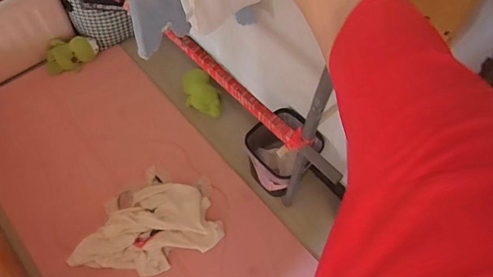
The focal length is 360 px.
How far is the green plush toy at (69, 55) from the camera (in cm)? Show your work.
Endpoints: (46, 58), (98, 51)
Actual span ~ 24.6 cm
Apparent span = sqrt((98 - 46)**2 + (58 - 51)**2) = 52 px
Distance = focal length * actual span / apparent span = 360 * 24.6 / 52 = 170.3 cm
